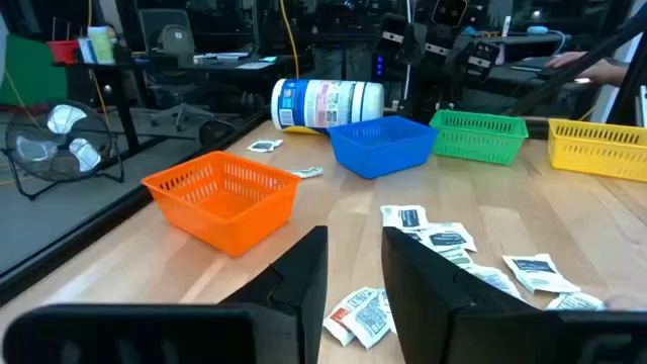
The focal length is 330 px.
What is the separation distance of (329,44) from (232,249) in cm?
240.6

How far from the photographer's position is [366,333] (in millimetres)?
244

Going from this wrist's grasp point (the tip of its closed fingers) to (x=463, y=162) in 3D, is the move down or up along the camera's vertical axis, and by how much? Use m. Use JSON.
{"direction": "up", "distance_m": 0.058}

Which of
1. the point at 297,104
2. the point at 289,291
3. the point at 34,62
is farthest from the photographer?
the point at 34,62

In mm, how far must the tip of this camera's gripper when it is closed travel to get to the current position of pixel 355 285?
203

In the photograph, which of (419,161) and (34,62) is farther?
(34,62)

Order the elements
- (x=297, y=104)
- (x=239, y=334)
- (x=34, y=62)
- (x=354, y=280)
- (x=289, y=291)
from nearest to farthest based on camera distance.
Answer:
(x=239, y=334) → (x=289, y=291) → (x=354, y=280) → (x=297, y=104) → (x=34, y=62)

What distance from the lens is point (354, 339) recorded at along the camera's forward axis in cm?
24.5

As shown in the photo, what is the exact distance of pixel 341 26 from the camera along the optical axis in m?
2.46

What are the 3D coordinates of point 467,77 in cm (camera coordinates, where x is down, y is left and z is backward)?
(-17.1, -22.5, -51.8)

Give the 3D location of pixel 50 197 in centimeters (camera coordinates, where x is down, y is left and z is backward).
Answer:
(7.1, 156.4, -183.1)

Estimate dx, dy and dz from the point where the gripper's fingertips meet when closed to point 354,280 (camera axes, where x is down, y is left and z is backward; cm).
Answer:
(7.0, -1.6, -19.4)

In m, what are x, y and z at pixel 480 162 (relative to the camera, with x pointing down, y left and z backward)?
(-0.039, -0.265, -0.560)

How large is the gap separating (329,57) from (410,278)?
264.7cm

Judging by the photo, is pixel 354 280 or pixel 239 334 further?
pixel 354 280

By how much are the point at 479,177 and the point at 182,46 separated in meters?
2.28

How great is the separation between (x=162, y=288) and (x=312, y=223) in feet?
0.56

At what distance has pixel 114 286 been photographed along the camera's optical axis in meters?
0.30

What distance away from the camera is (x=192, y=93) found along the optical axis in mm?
3129

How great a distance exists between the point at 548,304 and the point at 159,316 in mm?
329

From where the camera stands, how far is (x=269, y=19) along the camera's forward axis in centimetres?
251.9

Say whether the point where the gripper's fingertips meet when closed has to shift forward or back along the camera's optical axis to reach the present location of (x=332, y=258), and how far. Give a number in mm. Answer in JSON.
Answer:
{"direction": "forward", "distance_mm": 223}

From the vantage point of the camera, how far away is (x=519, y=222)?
390 millimetres

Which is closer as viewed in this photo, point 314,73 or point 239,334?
point 239,334

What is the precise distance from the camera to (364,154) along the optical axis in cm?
46.9

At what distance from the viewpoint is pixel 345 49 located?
2464 mm

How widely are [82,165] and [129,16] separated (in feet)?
4.73
